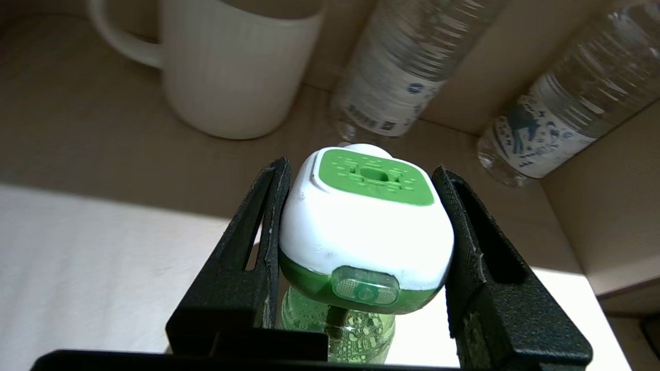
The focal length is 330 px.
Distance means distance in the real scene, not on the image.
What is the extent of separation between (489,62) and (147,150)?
0.284m

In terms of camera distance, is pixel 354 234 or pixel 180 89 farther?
pixel 180 89

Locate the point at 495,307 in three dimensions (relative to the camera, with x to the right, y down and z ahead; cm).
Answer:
(3.5, 2.6, 7.1)

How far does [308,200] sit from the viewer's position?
88 millimetres

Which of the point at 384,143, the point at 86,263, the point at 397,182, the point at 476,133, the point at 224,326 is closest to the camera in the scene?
the point at 224,326

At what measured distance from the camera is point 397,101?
23.6cm

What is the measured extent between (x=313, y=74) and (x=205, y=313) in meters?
0.258

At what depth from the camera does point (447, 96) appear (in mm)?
314

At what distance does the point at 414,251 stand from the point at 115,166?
18.7 cm

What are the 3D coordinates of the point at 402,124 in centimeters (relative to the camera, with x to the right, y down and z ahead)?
(5.5, -4.8, 25.7)

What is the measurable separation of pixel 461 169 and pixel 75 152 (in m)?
0.298

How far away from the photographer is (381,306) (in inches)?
3.40

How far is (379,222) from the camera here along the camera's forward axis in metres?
0.086

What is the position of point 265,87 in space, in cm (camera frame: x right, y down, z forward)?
(-4.2, -6.2, 20.9)

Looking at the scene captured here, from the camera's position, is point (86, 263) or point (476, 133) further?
point (476, 133)

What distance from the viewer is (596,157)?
31.0 centimetres

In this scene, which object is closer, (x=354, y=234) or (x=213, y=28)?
(x=354, y=234)

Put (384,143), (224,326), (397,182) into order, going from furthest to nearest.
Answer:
(384,143)
(397,182)
(224,326)

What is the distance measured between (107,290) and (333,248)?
134 millimetres

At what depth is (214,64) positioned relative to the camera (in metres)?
0.190

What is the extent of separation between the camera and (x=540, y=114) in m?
0.274

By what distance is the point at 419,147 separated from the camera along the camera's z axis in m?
0.310
